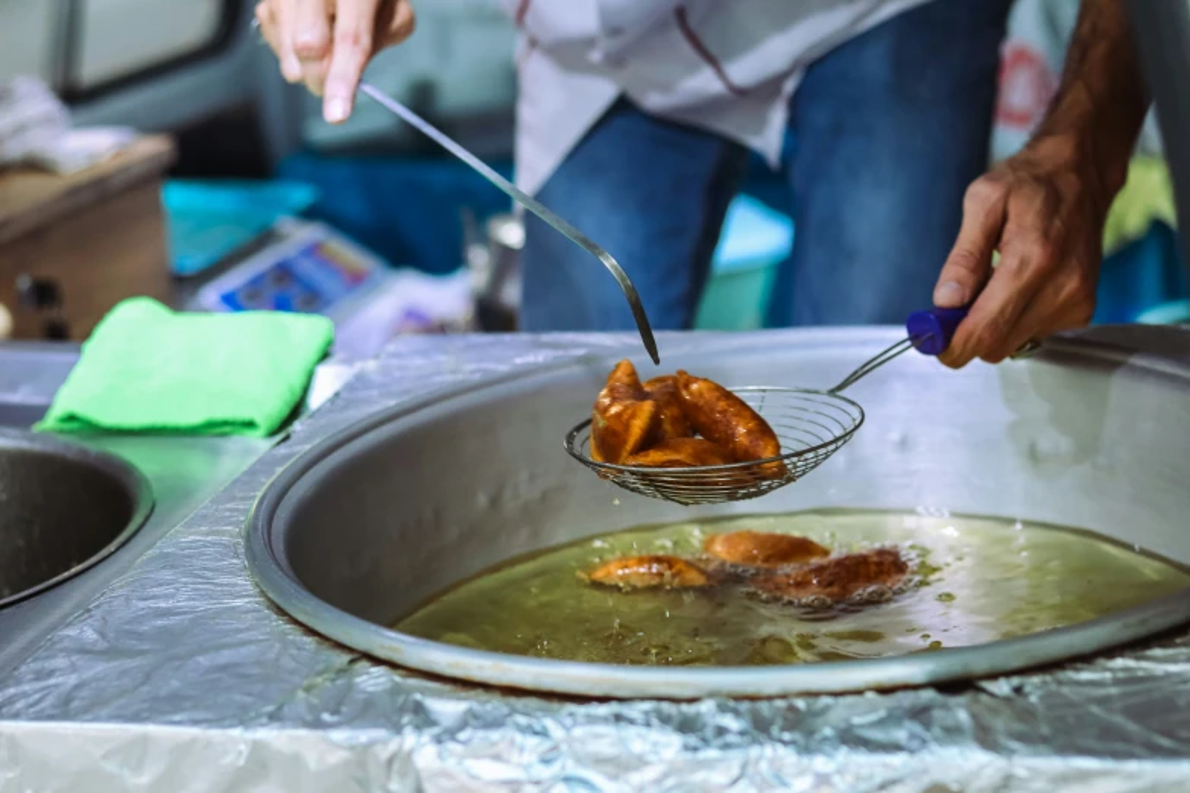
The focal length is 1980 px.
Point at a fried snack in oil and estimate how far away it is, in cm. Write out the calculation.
Pixel: (836, 576)
Edge pixels: (756, 588), (908, 565)
Size in the image = √((908 - 756)² + (588 - 565)²) = 154 px
Real size ≈ 10.1 cm
Distance from the camera = focal length × real size / size in the image = 1980 × 10.1 / 154 = 129.9 cm
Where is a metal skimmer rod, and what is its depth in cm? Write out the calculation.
Pixel: (531, 207)
Edge pixels: (363, 82), (658, 356)
Size in the image = √((658 - 363)² + (356 - 82)²) = 403 px
Real size ≈ 26.2 cm
Distance from the camera = focal length × real size / size in the image = 1980 × 26.2 / 403 = 128.7 cm
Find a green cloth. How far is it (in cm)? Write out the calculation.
Pixel: (189, 371)
Edge pixels: (58, 392), (325, 353)
Size in the image = √((325 - 58)² + (392 - 353)²) = 270 px
Real size ≈ 20.2 cm
Distance from the camera = focal length × real size / size in the image = 1980 × 20.2 / 270 = 148.1 cm
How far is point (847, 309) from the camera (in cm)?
165.7
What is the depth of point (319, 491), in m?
1.257
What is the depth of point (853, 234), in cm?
165.0
